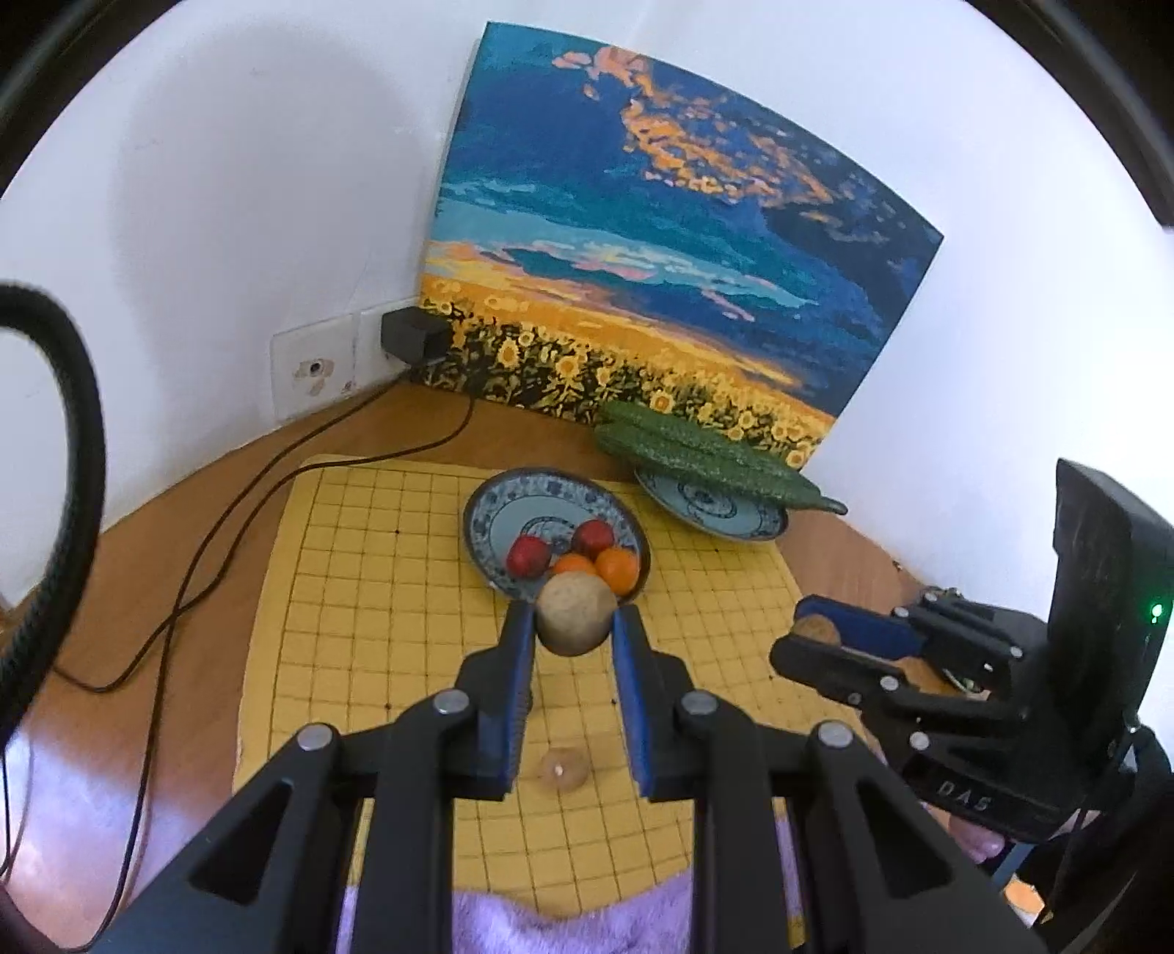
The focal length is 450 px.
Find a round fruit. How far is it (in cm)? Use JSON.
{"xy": [617, 564], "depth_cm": 31.0}
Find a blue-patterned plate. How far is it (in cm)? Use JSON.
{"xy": [540, 501], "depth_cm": 37.8}
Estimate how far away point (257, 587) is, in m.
0.247
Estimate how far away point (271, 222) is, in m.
0.229
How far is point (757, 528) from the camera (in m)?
0.424
